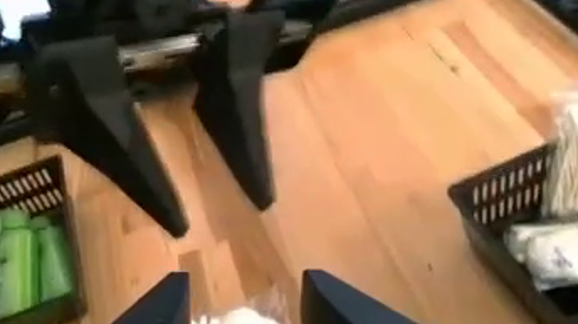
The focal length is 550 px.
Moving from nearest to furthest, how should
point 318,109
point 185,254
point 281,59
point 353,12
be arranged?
point 281,59 < point 185,254 < point 318,109 < point 353,12

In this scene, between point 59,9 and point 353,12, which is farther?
point 353,12

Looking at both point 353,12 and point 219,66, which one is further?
point 353,12

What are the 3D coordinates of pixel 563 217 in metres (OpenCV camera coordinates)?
(0.181, 0.038, 0.394)

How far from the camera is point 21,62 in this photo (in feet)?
0.644

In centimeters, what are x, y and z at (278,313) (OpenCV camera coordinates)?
(-0.9, 11.0, 39.3)

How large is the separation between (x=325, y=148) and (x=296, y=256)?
0.372ft

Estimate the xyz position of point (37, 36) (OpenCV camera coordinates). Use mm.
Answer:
(-92, -47, 191)

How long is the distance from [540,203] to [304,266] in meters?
0.175

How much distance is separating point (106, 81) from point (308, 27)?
0.364 feet

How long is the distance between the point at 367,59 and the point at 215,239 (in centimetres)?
24.8

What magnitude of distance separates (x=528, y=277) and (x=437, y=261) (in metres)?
0.074

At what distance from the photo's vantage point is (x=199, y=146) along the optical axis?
0.522 metres

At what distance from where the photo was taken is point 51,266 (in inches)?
16.28

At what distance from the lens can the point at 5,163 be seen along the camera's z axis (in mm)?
548

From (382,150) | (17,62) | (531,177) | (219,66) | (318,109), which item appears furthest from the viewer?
(318,109)

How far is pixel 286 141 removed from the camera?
510mm

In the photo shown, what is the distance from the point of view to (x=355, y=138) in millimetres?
502

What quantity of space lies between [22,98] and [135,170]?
60 mm

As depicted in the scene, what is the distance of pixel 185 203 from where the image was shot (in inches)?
18.75

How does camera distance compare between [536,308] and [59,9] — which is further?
[536,308]

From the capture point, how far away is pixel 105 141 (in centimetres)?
19.7

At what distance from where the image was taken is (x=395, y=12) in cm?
61.4
